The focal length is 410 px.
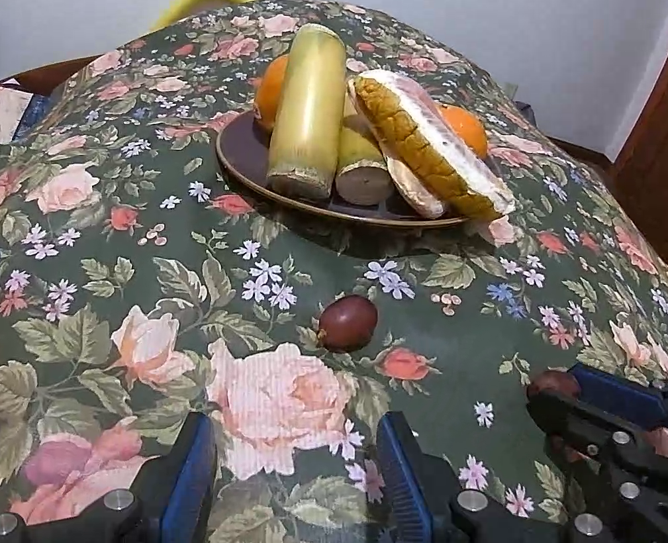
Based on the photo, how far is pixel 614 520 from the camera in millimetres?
82

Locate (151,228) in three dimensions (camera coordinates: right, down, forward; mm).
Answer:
(-89, -23, 187)

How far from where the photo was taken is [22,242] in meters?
0.16

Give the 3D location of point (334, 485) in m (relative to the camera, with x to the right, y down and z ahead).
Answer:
(0.001, 0.069, 0.119)

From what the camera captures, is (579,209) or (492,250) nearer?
(492,250)

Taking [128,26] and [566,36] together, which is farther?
[566,36]

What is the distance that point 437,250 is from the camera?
22.3 centimetres

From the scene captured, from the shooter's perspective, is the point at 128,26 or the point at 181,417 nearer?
the point at 181,417

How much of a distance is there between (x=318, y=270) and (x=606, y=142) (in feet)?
8.01

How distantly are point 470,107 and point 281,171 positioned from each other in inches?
13.28

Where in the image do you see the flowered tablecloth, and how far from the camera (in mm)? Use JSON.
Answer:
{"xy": [45, 262], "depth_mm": 155}

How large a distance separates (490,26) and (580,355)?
1635 millimetres

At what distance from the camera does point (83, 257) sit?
0.17 metres

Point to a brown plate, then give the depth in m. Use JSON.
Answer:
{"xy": [244, 171], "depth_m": 0.218}

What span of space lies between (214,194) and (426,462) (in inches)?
6.98

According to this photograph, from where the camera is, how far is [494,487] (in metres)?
0.12

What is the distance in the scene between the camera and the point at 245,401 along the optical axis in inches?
5.45

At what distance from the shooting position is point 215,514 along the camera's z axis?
0.10 m

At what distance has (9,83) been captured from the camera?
60.8 cm
